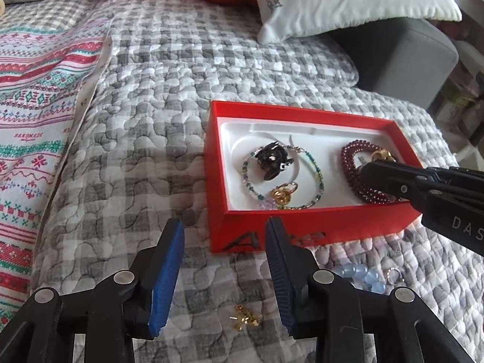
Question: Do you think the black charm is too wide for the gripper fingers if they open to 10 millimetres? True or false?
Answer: True.

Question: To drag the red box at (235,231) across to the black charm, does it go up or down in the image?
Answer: up

